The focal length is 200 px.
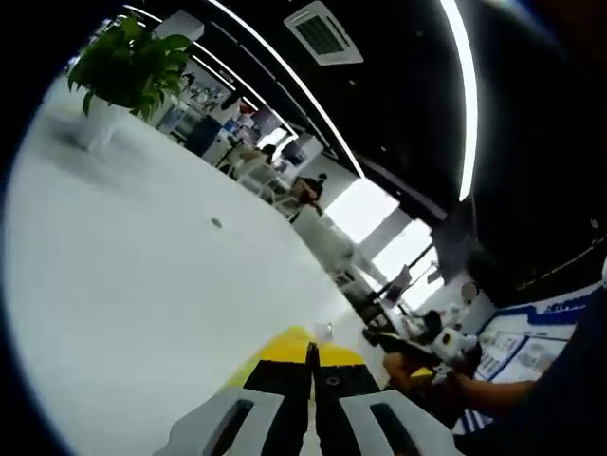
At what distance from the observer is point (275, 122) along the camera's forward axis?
2.94 m

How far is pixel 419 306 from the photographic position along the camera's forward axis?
3.68 meters

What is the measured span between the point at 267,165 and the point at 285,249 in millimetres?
2133

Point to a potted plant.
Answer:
[124, 71]

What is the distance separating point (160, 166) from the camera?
44.4cm

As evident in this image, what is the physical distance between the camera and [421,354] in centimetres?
33.5

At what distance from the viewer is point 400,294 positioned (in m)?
1.14

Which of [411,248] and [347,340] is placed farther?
[411,248]

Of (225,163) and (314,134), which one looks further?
(314,134)

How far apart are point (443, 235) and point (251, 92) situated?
6793 mm

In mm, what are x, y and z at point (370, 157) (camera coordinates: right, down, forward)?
(1421, -2258, 4539)

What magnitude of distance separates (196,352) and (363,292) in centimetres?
219.4

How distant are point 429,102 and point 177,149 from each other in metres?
2.68

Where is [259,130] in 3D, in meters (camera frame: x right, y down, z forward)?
(-0.937, -2.016, 2.960)

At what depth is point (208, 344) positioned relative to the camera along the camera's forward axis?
0.23 metres

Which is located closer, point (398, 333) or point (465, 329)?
point (398, 333)

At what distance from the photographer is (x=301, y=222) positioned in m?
1.36

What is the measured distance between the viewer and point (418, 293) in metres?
3.77
